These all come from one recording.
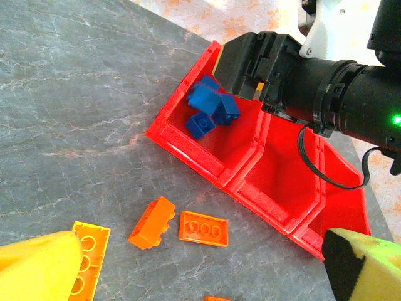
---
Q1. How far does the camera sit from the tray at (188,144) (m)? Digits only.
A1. 0.298

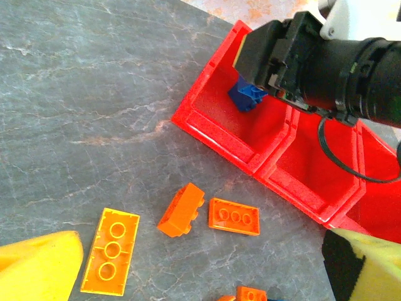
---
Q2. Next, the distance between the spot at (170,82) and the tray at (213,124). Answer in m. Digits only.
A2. 0.103

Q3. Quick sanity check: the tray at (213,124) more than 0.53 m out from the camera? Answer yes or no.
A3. No

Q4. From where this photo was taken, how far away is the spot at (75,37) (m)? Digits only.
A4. 0.299

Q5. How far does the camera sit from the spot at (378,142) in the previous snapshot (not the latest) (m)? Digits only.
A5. 0.172

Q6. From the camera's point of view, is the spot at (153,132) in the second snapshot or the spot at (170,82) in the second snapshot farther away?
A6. spot at (170,82) in the second snapshot

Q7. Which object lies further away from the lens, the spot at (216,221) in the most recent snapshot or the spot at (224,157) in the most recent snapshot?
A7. spot at (224,157) in the most recent snapshot

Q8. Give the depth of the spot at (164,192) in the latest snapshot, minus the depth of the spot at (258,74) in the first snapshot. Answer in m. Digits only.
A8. 0.048

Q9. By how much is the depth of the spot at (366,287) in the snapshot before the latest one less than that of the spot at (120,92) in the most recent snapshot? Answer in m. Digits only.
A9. 0.231

